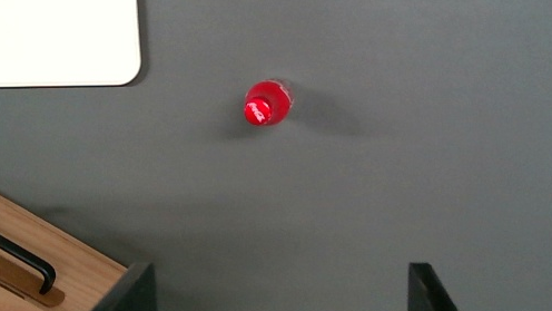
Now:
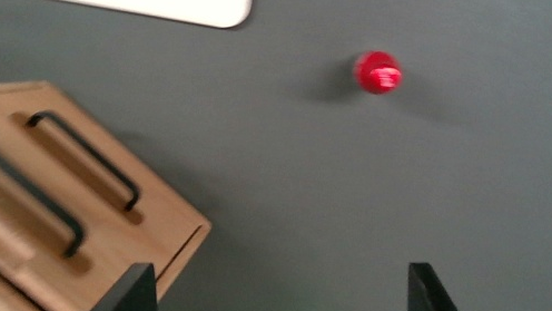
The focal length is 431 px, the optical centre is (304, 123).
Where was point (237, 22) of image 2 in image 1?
[134, 76]
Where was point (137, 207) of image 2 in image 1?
[56, 287]
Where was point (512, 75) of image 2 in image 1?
[419, 74]
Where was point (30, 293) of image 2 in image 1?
out of view
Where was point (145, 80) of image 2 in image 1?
[55, 152]
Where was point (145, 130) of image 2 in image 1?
[66, 202]
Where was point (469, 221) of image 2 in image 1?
[410, 230]
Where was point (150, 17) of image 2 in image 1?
[47, 88]
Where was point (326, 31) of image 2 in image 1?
[223, 68]
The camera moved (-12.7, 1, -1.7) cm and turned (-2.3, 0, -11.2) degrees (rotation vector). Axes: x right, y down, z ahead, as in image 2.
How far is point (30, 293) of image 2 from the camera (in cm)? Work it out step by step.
In image 1: out of view, so can't triangulate
Depth by eye ≈ 35.5 cm
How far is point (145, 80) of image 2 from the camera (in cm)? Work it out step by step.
In image 1: (55, 152)
Lens distortion: small
Without the rotation = (55, 152) rotated by (2.3, 0, 11.2) degrees = (56, 86)
Shift in x = 56 - 145 = -89 px
Pixels from centre = 56 - 304 = -248 px
Depth = (focal length * move right - pixels from centre * move ahead) / shift = (431 * (-12.7) - (-248) * (-1.7)) / (-89) = (-5473.7 - 421.6) / (-89) = -5895.3 / (-89) = 66.2 cm
